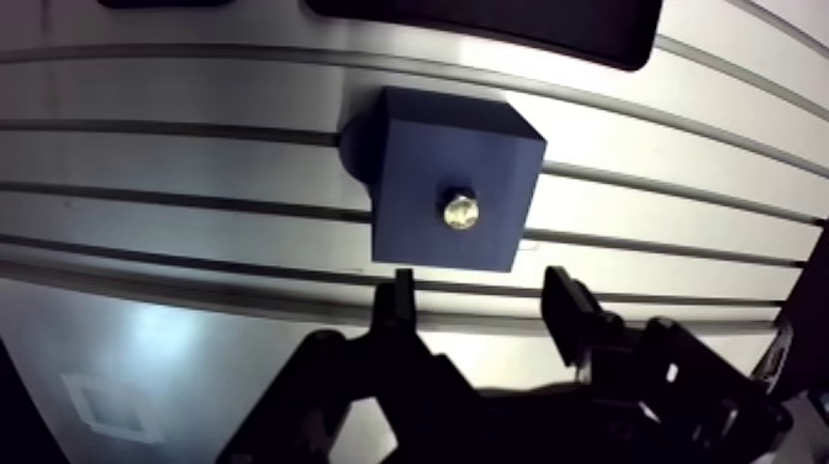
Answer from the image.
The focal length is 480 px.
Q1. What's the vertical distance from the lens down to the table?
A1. 26.7 centimetres

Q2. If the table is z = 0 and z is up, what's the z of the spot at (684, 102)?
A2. 0.0 centimetres

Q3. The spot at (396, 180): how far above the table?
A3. 7.1 centimetres

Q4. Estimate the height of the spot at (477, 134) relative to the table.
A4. 7.0 centimetres

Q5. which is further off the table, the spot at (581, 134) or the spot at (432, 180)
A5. the spot at (432, 180)

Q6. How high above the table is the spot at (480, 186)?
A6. 7.1 centimetres

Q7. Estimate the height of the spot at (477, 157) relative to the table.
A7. 7.0 centimetres

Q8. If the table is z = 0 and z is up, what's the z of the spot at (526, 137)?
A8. 6.8 centimetres

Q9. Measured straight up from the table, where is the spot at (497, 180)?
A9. 7.0 centimetres

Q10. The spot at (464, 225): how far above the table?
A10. 7.8 centimetres

